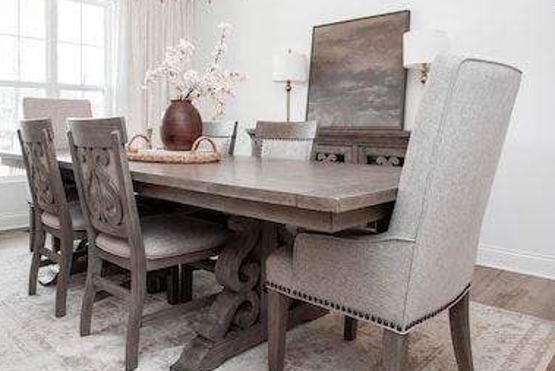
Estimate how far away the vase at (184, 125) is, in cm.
247.1
